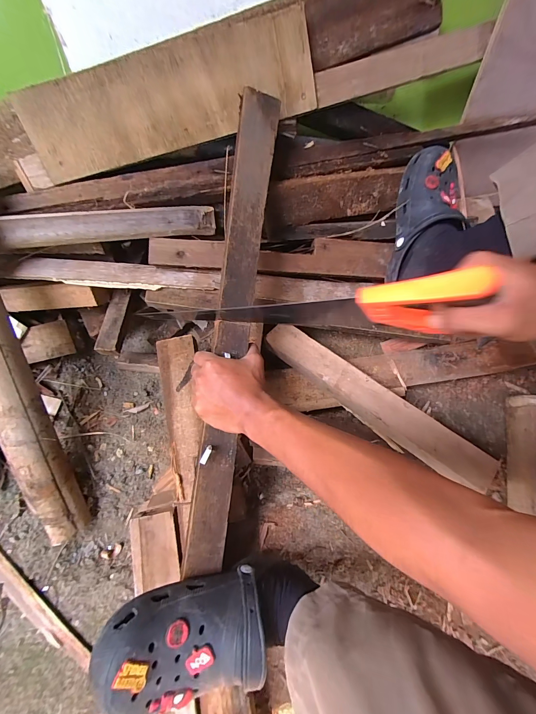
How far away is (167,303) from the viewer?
1.634ft

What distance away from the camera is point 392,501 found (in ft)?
0.665

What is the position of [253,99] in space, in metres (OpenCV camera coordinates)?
(-0.020, -0.366, 0.428)

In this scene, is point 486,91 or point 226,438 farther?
point 486,91

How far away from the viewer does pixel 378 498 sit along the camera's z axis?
0.689ft

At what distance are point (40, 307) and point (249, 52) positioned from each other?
513 mm

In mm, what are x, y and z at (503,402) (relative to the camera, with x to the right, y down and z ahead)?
(436, 84, 557)

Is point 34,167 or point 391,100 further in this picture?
point 391,100

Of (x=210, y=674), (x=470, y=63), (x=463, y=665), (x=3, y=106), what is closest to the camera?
(x=463, y=665)

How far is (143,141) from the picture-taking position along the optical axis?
0.463 meters

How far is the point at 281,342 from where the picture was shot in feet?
1.712

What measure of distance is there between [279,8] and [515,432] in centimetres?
76.3

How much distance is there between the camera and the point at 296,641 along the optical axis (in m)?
0.285

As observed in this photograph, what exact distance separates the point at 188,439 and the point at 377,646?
318mm

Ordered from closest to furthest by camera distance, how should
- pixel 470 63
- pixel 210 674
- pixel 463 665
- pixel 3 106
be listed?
pixel 463 665 → pixel 210 674 → pixel 3 106 → pixel 470 63

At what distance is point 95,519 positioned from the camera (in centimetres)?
51.2

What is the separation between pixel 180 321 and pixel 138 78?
1.175 feet

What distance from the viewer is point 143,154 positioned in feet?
1.543

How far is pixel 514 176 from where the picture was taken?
1.284ft

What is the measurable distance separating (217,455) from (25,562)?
15.37 inches

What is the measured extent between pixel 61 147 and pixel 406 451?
0.697 meters

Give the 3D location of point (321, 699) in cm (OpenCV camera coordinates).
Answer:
(4.2, 26.9, 23.6)

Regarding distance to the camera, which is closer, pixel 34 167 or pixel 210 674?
pixel 210 674
